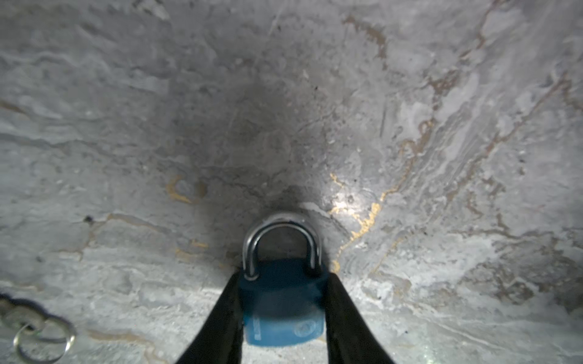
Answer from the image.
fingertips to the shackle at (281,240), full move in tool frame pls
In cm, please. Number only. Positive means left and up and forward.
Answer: (0.1, 2.2, 0.6)
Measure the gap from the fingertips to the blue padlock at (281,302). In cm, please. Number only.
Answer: 1.4
